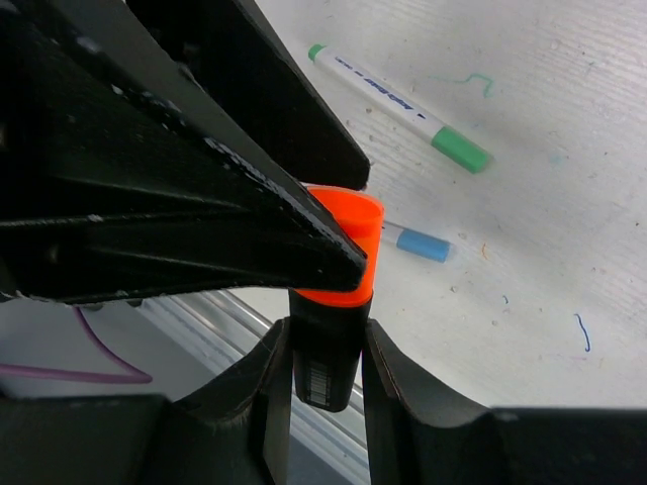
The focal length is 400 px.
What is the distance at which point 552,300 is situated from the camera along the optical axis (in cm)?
22.8

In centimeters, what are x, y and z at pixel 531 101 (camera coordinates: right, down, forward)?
(10.3, -7.6, 20.3)

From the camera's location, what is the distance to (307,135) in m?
0.129

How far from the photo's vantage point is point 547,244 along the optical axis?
0.721ft

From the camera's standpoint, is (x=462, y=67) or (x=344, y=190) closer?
(x=344, y=190)

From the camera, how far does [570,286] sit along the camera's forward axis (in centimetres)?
22.1

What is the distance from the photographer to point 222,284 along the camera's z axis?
101mm

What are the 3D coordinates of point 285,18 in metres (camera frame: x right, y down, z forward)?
(-0.029, -0.145, 0.248)

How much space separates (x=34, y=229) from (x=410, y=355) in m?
0.245

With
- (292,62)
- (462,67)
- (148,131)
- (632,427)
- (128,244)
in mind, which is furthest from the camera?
(462,67)

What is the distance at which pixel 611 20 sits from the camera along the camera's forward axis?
179mm

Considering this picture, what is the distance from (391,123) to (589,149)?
105mm

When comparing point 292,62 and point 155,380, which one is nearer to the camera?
point 292,62

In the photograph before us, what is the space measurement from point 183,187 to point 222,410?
0.148 ft

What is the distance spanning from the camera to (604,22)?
180mm

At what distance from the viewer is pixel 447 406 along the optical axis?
0.224 feet

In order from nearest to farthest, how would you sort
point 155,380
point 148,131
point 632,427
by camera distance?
point 632,427
point 148,131
point 155,380

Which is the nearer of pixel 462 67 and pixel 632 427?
pixel 632 427

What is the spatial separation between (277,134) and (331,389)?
3.66 inches

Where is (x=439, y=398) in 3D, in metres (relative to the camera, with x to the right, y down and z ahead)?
(0.020, 0.028, 0.073)

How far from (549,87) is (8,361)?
77.8cm

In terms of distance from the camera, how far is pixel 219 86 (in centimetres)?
11.9

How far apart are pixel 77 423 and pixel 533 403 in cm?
27.9
